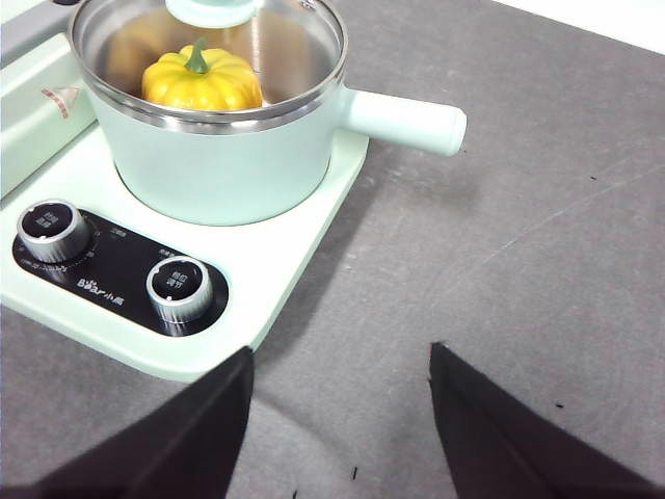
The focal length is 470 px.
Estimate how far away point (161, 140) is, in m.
0.251
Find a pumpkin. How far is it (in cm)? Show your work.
Position in the image: (203, 81)
Edge pixels: (143, 73), (254, 73)
Span in pixels = 254 - 143 = 111 px
True span ≈ 7.2 cm
Distance = focal length · true span / span in pixels = 470 · 7.2 / 111 = 30.5 cm
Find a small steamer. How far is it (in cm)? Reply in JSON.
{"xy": [228, 166], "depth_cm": 26.6}
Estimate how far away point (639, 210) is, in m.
0.444
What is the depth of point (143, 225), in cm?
30.1
